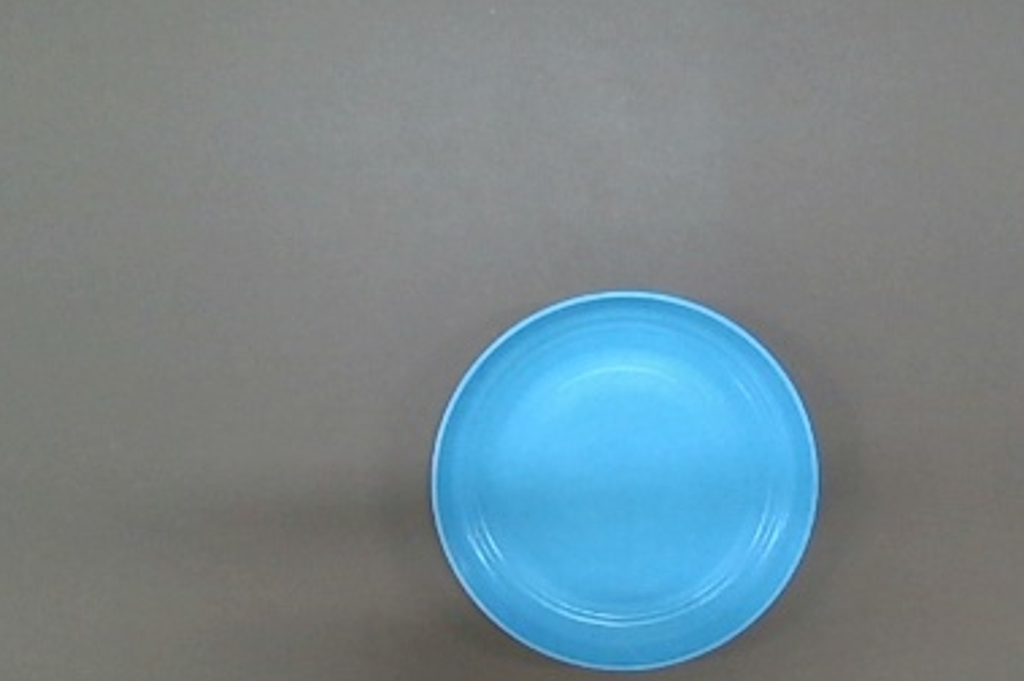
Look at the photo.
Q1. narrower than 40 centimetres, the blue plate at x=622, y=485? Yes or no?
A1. yes

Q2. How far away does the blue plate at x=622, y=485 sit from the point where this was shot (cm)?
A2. 55.5

